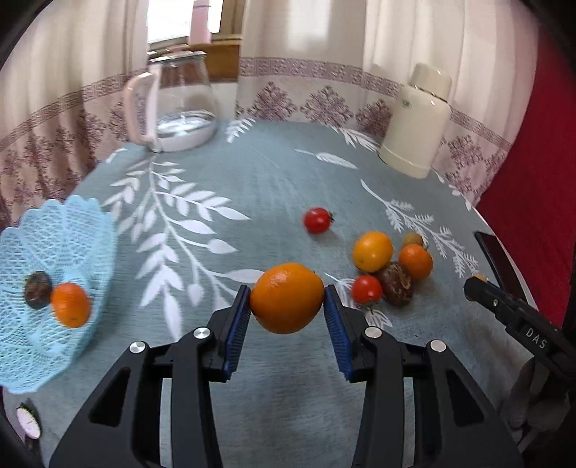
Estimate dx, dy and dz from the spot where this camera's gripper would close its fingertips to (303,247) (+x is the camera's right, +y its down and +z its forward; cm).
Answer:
(1.8, -2.3, 9.5)

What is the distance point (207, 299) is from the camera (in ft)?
0.56

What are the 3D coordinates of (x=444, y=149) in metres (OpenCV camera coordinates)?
(0.620, -0.340, 0.657)

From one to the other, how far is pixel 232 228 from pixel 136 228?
11.5 centimetres

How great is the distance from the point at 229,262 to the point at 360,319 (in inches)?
5.60

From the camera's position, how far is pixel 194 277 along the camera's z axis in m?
0.18

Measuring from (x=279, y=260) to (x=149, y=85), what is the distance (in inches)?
14.24

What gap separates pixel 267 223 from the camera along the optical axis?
0.24 meters

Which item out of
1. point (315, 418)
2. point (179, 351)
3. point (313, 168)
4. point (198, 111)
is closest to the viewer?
point (179, 351)

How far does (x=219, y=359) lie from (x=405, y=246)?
22.8 cm

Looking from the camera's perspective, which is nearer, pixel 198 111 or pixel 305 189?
pixel 305 189

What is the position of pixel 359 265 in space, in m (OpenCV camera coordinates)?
(0.070, 0.028, 0.202)

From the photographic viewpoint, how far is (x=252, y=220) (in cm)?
24.6

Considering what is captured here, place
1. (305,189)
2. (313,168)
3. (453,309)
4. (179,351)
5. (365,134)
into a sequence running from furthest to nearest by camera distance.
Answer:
(365,134)
(313,168)
(305,189)
(453,309)
(179,351)

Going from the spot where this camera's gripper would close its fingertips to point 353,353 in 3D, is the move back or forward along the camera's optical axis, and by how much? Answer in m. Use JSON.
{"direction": "back", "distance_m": 0.062}

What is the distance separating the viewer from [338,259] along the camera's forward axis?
22.0cm

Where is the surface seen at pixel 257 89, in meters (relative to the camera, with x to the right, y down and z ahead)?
(-0.071, -0.368, 0.467)

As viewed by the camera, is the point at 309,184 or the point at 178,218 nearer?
the point at 178,218

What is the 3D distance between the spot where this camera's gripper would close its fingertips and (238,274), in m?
0.07

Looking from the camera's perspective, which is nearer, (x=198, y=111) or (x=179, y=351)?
(x=179, y=351)

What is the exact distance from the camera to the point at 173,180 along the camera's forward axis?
0.28 metres

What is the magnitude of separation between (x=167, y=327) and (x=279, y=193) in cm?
20.7

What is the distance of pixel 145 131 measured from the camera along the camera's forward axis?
315 mm

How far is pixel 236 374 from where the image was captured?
0.13m

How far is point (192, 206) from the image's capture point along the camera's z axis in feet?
0.82

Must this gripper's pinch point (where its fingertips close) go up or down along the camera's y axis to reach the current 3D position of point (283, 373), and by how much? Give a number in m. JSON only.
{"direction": "down", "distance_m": 0.062}

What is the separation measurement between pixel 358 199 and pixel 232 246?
7.27 inches
